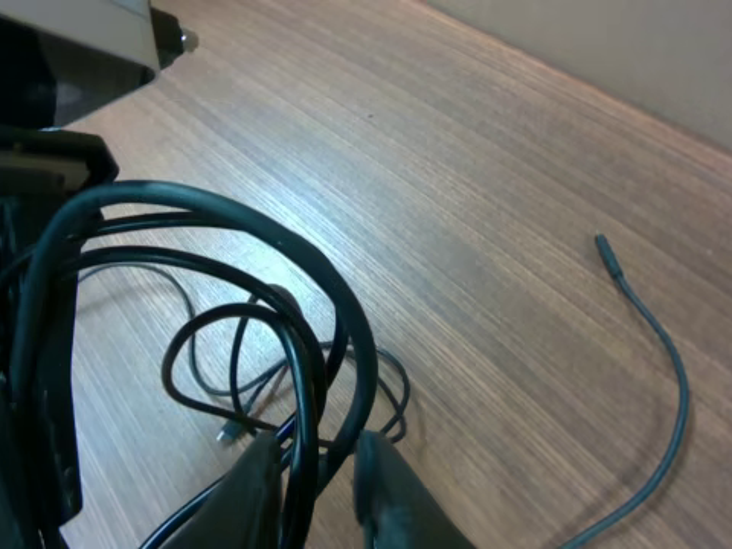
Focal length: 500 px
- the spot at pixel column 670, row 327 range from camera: 30.9 centimetres
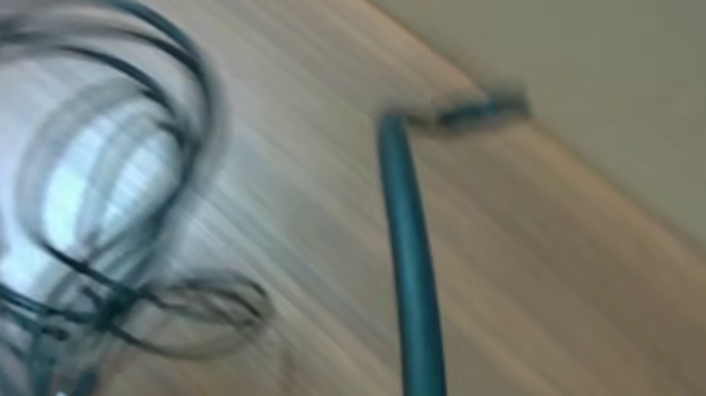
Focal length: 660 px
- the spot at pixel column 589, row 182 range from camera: 48.9 centimetres
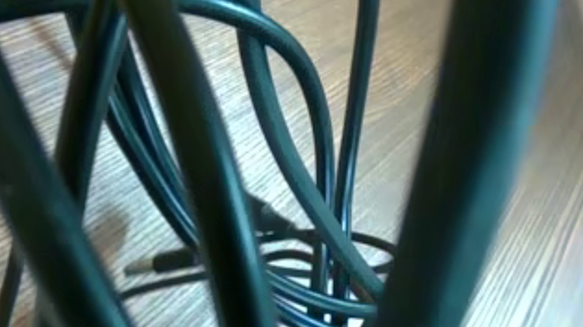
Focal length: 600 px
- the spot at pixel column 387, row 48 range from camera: 42.2 centimetres
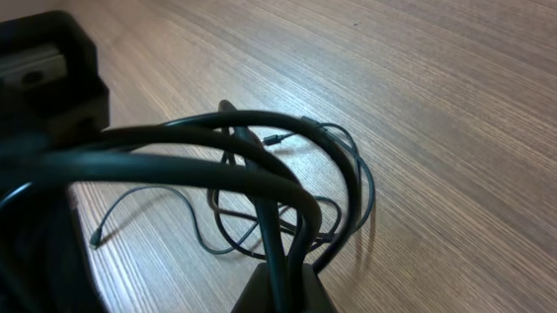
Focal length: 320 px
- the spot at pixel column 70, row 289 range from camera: 8.3 centimetres
